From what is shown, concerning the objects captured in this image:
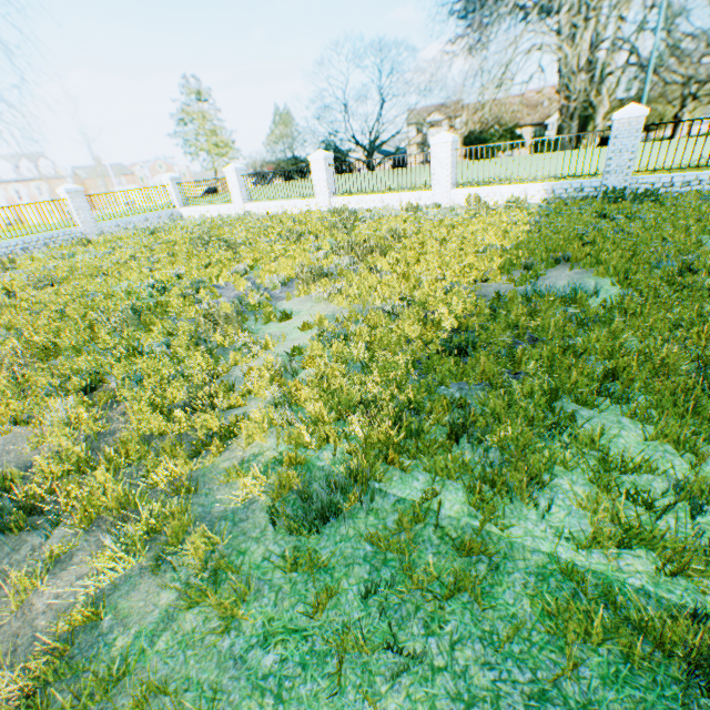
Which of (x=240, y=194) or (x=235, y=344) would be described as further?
(x=240, y=194)

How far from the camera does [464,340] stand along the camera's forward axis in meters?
4.10

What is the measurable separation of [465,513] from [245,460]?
5.73ft

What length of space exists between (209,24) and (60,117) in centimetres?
2209

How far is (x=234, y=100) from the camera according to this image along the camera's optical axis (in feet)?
167

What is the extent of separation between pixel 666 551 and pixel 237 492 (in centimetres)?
265

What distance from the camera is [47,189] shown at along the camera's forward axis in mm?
46562

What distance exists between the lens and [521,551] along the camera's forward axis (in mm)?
2043

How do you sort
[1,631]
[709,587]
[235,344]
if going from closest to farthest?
[709,587] < [1,631] < [235,344]

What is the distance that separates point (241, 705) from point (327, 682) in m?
0.39

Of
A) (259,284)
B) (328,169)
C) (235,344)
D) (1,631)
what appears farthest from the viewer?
(328,169)

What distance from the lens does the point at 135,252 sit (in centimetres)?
1198

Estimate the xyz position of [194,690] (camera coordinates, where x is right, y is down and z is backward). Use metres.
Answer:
(-0.75, 1.57, -1.66)

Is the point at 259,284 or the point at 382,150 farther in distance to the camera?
the point at 382,150

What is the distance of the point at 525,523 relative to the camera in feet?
7.20

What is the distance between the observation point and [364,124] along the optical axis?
182 ft

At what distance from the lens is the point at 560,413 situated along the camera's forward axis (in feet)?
9.89

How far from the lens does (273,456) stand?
2.76 m

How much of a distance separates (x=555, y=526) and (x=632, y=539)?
1.30 ft

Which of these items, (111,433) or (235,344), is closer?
(111,433)

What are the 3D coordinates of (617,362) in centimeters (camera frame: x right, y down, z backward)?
(248, 7, -336)

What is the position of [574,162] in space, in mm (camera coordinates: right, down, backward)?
(16076, -14122, -26047)

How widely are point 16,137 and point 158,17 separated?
22646 mm
